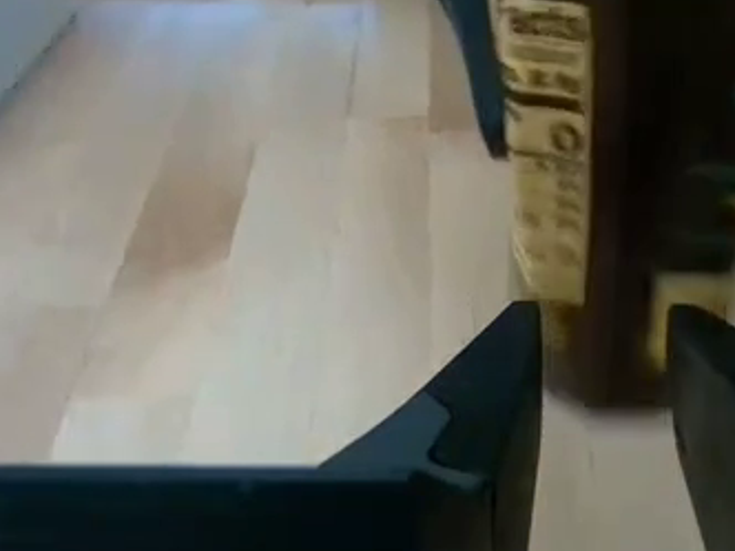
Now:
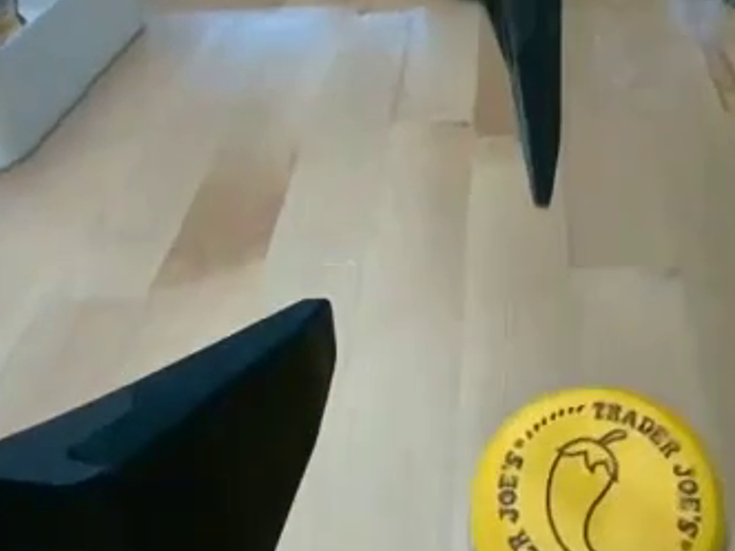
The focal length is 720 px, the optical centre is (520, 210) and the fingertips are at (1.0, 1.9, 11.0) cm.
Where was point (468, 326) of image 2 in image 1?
[435, 325]
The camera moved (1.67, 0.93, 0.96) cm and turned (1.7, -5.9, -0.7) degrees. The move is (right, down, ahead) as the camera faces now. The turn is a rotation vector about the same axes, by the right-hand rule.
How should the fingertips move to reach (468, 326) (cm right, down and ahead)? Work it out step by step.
Same point in image 1: (435, 325)
Lens distortion: small
Corrected for the turn = (435, 325) rotated by (-1.7, 5.9, 0.7) degrees = (508, 346)
Parallax in x = 508 - 468 = 40 px
Pixels from centre = 508 - 520 = -12 px
Depth = (focal length * move right - pixels from centre * move ahead) / parallax = (720 * 1.67 - (-12) * 0.96) / 40 = (1202.4 - (-11.52)) / 40 = 1213.92 / 40 = 30.3 cm
Right of the camera = (x - centre x) * depth / focal length = (468 - 520) * 30.3 / 720 = -2.2 cm
Down from the camera = (y - centre y) * depth / focal length = (326 - 210) * 30.3 / 720 = 4.9 cm
From the fingertips = (right, down, depth) - fingertips = (-2.2, 4.9, 30.3) - (1.0, 1.9, 11.0) = (-3.2, 3.0, 19.3) cm
Would closing now pinch that exact spot? no
